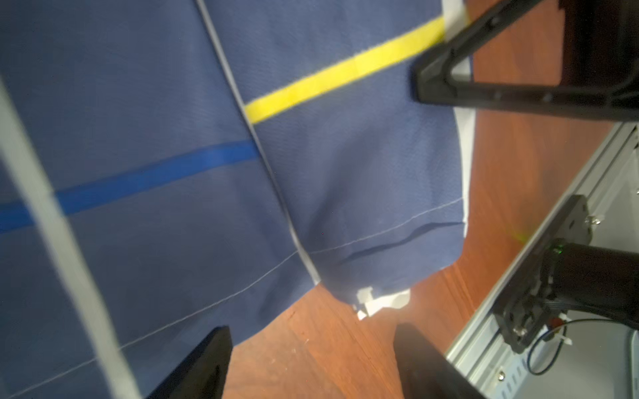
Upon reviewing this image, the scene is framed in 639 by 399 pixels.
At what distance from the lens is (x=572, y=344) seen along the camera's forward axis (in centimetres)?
29.2

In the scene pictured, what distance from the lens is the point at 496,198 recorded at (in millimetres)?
222

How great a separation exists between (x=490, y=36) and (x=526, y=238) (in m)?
0.244

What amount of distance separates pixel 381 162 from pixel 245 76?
7.4 cm

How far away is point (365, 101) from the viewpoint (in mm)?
108

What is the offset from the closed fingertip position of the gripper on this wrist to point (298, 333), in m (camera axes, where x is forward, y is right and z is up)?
(0.049, -0.012, -0.029)

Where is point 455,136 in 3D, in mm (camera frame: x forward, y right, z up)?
(117, 73, 32)

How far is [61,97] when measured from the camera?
86 mm

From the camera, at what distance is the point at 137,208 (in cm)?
10.1

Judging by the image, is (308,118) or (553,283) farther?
(553,283)

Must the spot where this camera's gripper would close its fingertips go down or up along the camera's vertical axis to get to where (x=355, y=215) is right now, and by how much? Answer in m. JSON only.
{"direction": "up", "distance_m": 0.043}

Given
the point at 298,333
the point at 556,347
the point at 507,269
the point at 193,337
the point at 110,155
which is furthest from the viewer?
the point at 556,347

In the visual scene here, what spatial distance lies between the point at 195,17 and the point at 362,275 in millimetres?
141

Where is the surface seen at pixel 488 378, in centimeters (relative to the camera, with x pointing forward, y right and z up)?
(23.1, 17.9, -17.2)

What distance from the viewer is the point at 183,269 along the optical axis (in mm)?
113

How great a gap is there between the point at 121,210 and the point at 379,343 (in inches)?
7.21

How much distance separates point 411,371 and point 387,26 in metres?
0.133

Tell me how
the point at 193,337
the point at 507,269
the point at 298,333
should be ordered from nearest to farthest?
the point at 193,337, the point at 298,333, the point at 507,269

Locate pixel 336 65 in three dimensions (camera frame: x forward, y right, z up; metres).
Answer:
(0.102, 0.009, 0.058)

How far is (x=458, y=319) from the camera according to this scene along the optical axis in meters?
0.212

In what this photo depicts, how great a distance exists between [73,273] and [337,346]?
0.490 ft

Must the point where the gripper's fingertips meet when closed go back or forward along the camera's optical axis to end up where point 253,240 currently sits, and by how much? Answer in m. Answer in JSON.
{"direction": "forward", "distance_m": 0.030}

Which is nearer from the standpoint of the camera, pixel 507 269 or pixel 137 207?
pixel 137 207

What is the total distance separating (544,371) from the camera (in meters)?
0.275

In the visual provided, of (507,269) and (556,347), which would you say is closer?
(507,269)

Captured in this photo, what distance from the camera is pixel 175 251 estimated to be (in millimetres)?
110

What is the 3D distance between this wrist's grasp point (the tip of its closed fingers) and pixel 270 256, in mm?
48
